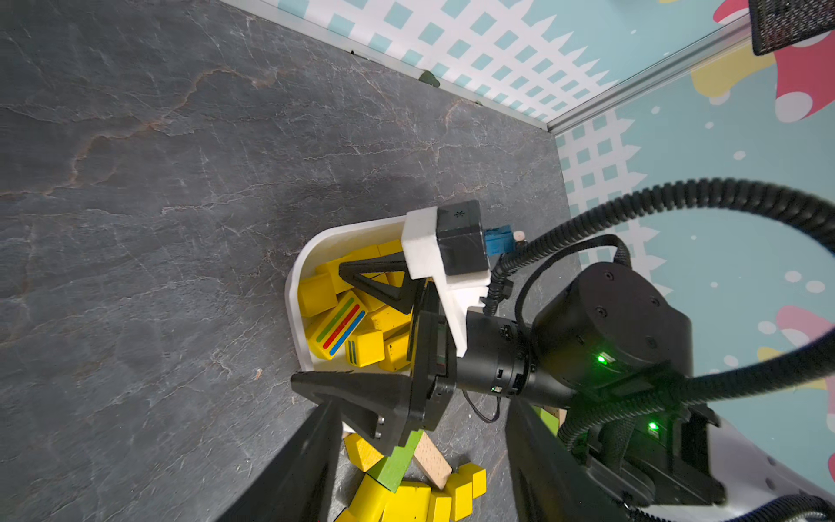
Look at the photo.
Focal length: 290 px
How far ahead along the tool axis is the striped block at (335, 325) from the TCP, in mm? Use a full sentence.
In the pointing direction, the distance still to close between the jaws and the striped block at (335, 325) is 150 mm.
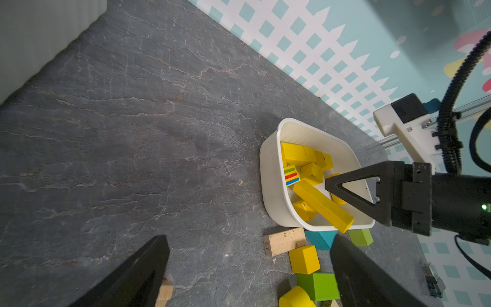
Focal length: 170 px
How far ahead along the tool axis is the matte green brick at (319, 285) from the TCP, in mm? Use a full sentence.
In the pointing direction, the distance still to close between the jaws and the matte green brick at (319, 285) is 67 mm.
